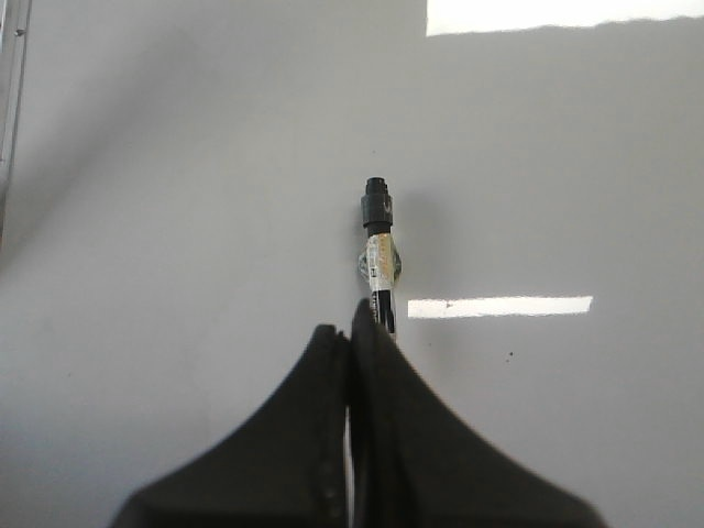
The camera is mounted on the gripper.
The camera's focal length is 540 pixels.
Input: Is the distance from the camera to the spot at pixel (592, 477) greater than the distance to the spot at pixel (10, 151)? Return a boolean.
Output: false
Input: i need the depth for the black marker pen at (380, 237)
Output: Maybe 36.3 cm.
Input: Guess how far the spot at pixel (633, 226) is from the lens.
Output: It's roughly 38.4 cm from the lens.
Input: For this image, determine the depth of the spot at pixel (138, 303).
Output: Around 38.4 cm.
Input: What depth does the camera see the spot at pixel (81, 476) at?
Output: That's 35.9 cm.
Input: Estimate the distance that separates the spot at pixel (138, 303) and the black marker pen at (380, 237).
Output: 17.8 cm or so.
